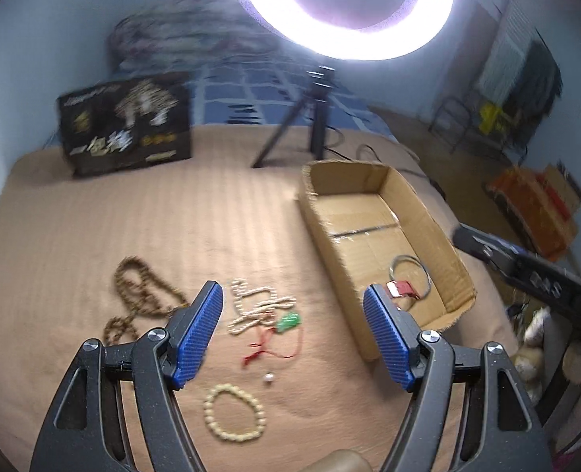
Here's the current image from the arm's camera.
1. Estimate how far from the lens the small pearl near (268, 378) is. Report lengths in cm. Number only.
20.7
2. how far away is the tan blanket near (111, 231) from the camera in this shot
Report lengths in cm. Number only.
26.3
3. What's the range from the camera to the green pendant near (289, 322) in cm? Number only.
24.8
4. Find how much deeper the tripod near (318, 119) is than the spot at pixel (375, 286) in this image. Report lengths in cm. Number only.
20.7
